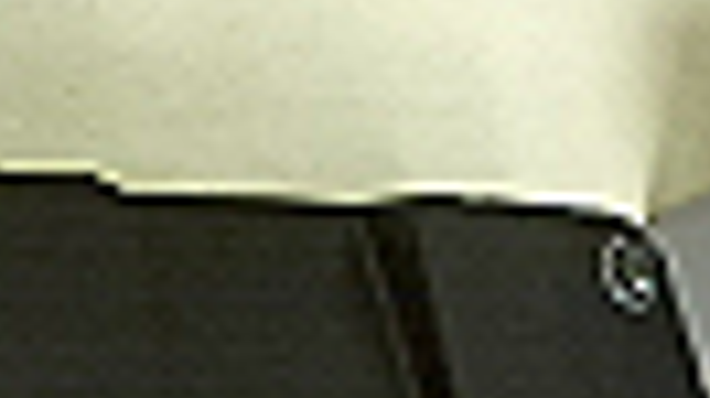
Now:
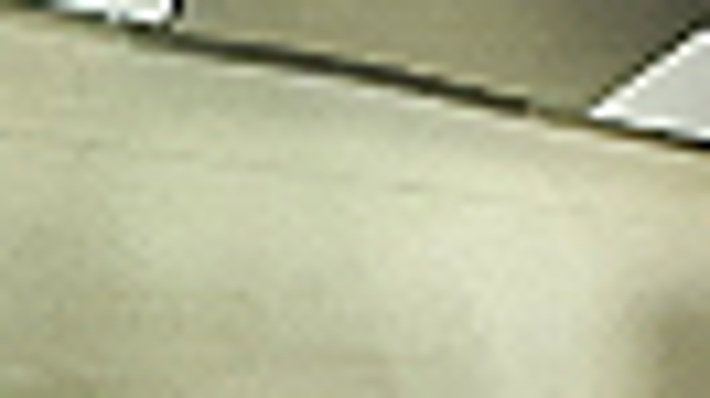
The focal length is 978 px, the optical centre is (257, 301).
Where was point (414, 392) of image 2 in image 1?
[416, 159]
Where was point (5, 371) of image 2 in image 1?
out of view
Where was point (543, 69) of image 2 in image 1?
out of view
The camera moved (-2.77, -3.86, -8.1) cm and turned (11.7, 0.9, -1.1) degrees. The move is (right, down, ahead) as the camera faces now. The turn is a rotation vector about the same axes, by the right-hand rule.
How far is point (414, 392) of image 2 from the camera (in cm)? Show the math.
Same point in image 1: (416, 159)
Lens distortion: small
With the camera's turn undone = (416, 159) rotated by (-11.7, -0.9, 1.1) degrees = (400, 363)
Disparity in y = 363 - 392 = -29 px
Pixels from centre = 363 - 301 = 62 px
Depth = (focal length * move down - pixels from centre * move ahead) / disparity = (978 * (-3.86) - 62 * (-8.1)) / (-29) = (-3775.08 - (-502.2)) / (-29) = -3272.88 / (-29) = 112.9 cm
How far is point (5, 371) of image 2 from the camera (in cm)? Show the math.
Same point in image 1: out of view, so can't triangulate
Estimated depth ≈ 90.0 cm
